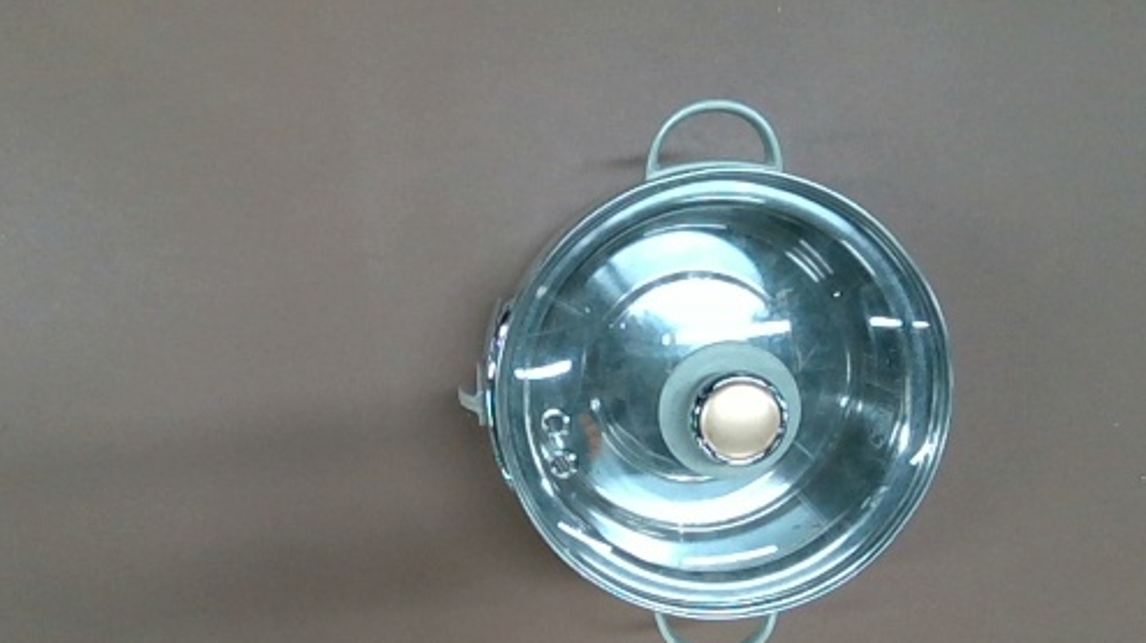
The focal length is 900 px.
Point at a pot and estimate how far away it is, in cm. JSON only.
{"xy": [709, 396], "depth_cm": 42.6}
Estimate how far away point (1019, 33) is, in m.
0.561
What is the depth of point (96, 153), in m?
0.590
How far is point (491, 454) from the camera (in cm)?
61.6
